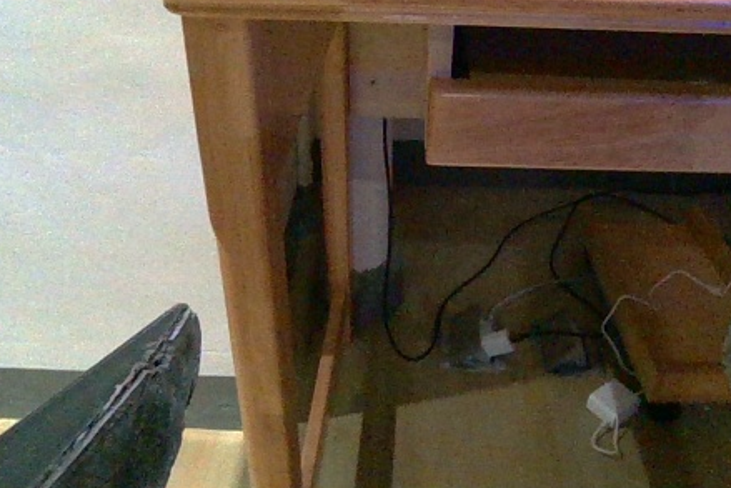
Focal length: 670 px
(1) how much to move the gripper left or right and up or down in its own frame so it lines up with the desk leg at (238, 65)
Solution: Left by 0.099 metres, down by 0.052 metres
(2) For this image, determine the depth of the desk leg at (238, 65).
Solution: 0.367 metres
